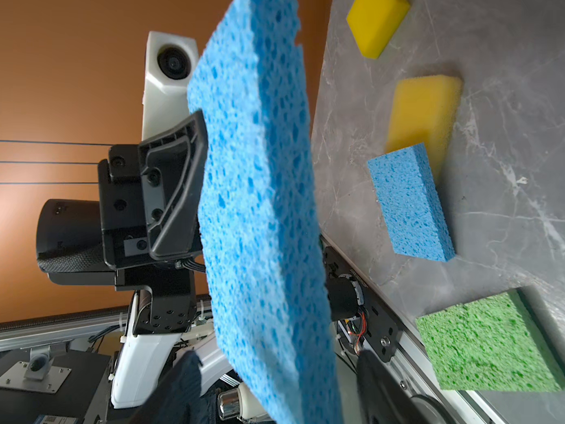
Estimate how far from the lens the yellow sponge at (380, 7) is.
1: 35.4 cm 2: 19.7 cm
1
Whats the length of the green sponge at (486, 345)
1: 19.8 cm 2: 11.3 cm
2
please estimate depth for the green sponge at (486, 345)
1: 25.4 cm 2: 13.3 cm
1
If you measured the blue sponge at (401, 175) with a tape, what would you get along its longest side?
1: 12.1 cm 2: 1.9 cm 3: 3.6 cm 4: 6.6 cm
1
